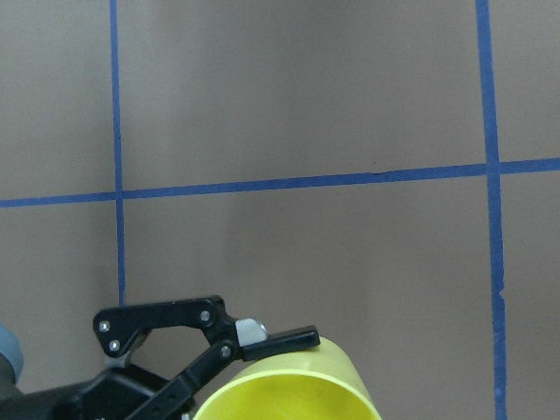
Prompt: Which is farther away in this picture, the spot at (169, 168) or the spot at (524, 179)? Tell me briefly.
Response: My answer is the spot at (169, 168).

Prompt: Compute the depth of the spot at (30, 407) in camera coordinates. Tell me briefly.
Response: 232 mm from the camera.

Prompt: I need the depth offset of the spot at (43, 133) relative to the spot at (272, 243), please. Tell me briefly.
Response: Roughly 126 mm farther from the camera.

